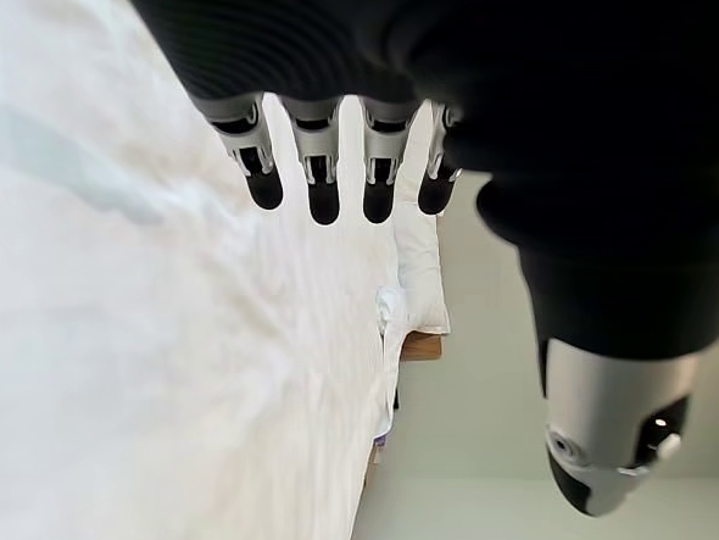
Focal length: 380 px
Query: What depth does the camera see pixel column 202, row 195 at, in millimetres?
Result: 280 mm.
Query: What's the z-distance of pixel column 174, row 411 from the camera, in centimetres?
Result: 23.1 cm.
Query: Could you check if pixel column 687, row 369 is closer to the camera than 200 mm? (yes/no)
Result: Yes.
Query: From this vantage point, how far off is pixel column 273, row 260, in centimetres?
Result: 38.4 cm.
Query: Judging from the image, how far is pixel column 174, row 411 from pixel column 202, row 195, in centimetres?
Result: 14.7 cm.
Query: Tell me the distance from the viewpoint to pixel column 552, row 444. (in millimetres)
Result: 120 mm.
